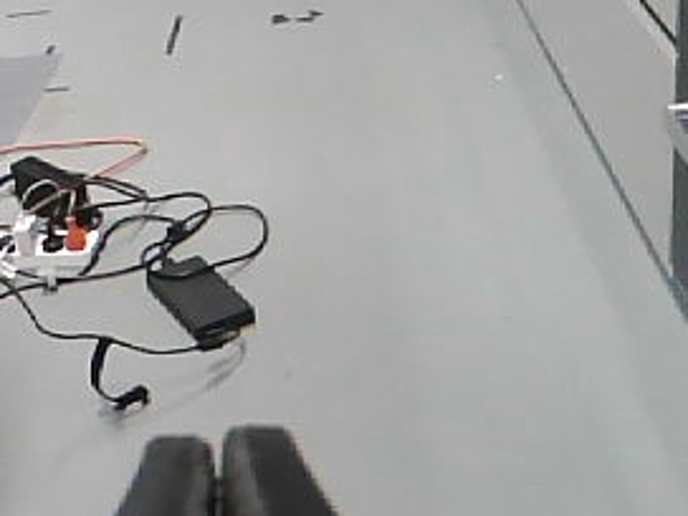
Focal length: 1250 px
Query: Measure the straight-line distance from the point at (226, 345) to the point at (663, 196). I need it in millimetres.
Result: 641
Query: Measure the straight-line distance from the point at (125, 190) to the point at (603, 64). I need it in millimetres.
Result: 855
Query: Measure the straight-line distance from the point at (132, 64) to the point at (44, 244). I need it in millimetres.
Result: 867
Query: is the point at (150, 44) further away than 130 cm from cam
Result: Yes
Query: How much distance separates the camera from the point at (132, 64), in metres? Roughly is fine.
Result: 2.81
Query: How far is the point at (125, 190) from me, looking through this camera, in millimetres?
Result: 2248
